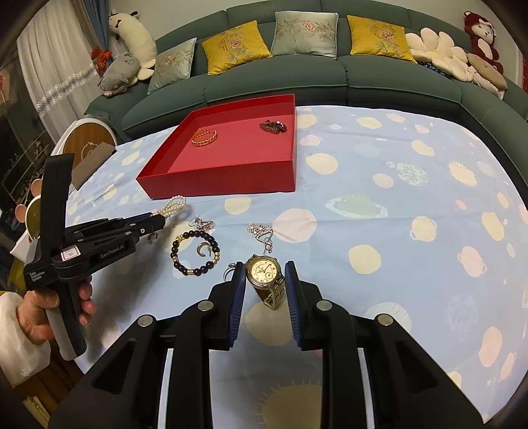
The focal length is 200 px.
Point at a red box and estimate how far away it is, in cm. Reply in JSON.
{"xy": [250, 152], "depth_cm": 32.9}
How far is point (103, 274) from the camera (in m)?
0.228
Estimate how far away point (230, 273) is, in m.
0.199
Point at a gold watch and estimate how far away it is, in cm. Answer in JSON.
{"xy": [264, 274], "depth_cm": 11.7}
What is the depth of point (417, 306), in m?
0.133
